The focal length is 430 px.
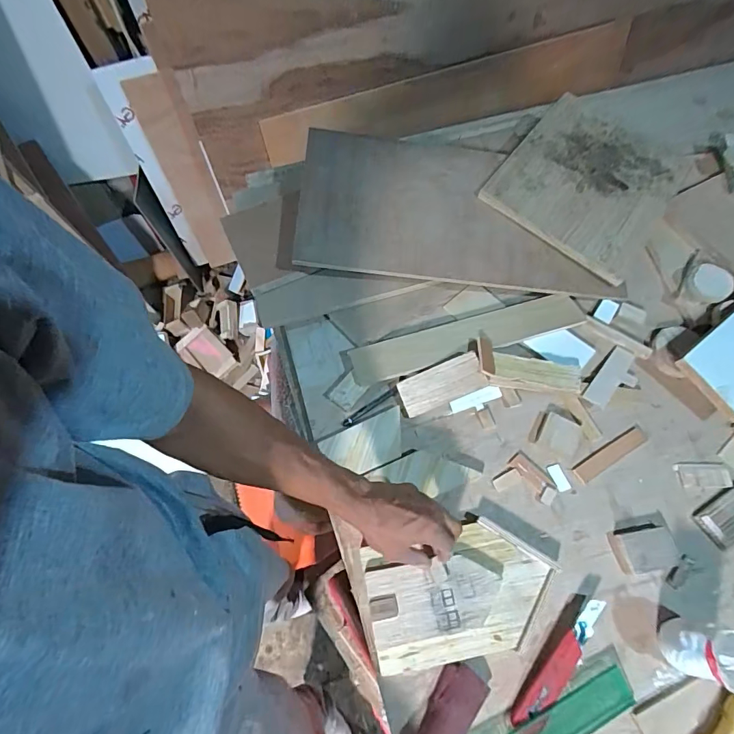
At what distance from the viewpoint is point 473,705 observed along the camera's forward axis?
48.7 cm

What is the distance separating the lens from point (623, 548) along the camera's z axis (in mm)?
565

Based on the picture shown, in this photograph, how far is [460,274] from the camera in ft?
2.194

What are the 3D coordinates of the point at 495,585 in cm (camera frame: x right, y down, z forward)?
(15.9, 26.9, 53.0)

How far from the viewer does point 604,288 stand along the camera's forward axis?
71.0cm

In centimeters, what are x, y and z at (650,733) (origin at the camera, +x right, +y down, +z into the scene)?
(32.1, 41.5, 48.7)

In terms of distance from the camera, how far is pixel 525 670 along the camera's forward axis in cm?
51.8

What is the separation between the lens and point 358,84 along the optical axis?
1200 millimetres

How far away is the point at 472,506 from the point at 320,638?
2.635 feet

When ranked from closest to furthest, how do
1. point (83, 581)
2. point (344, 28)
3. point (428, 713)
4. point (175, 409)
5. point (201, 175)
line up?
point (83, 581) → point (175, 409) → point (428, 713) → point (344, 28) → point (201, 175)

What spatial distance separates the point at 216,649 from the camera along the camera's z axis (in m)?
0.333

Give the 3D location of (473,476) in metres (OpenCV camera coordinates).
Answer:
(0.148, 0.152, 0.600)

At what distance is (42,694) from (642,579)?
63.4cm

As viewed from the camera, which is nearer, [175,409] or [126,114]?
[175,409]

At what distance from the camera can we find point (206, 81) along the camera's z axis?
1077 mm

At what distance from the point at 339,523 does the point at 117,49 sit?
1.343 meters

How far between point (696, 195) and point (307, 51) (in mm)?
968

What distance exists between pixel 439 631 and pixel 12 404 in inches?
19.55

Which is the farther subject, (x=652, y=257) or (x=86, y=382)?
(x=652, y=257)

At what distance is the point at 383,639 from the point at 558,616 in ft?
0.724

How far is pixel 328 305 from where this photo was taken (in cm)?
70.9

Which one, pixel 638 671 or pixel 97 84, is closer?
pixel 638 671

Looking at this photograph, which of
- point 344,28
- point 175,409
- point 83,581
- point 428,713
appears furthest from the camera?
point 344,28
